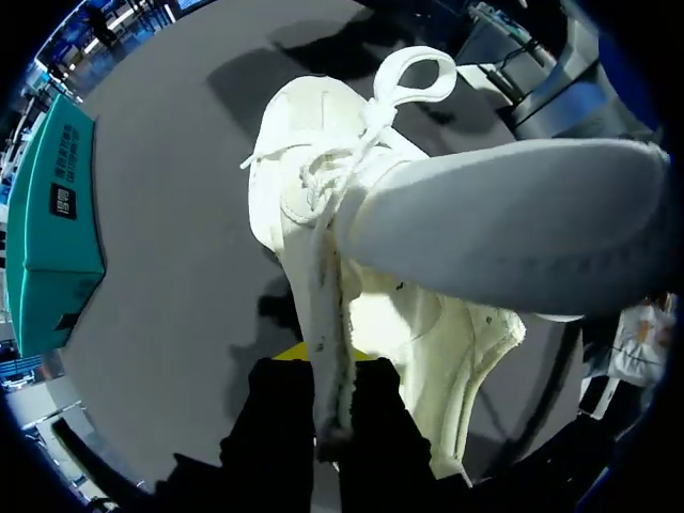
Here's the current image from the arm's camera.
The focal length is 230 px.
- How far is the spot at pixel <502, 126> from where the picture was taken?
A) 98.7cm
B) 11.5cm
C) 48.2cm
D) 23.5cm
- D
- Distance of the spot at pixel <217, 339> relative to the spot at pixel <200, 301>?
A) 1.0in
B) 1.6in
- B
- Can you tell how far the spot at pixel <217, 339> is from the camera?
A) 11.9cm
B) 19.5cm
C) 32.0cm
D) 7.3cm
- B
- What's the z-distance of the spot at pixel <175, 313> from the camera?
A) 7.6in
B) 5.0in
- A
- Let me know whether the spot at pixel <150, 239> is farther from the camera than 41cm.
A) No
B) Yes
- A
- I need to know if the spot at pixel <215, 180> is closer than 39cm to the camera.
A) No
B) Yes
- B
